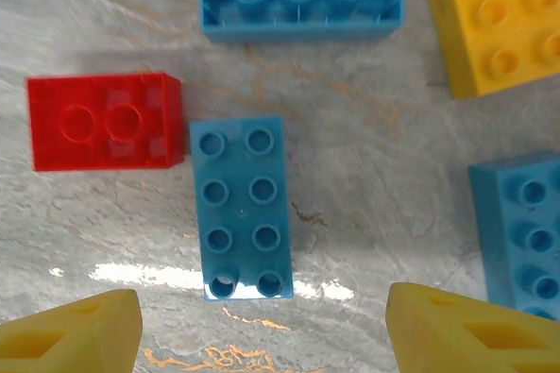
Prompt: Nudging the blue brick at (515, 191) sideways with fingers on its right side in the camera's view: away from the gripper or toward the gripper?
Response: toward the gripper

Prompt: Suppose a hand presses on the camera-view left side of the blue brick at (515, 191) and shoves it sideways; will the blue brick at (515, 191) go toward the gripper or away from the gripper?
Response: away from the gripper

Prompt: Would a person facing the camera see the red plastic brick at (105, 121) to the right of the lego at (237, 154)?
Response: yes

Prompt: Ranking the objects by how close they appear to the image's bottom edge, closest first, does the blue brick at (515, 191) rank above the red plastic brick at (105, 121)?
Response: yes

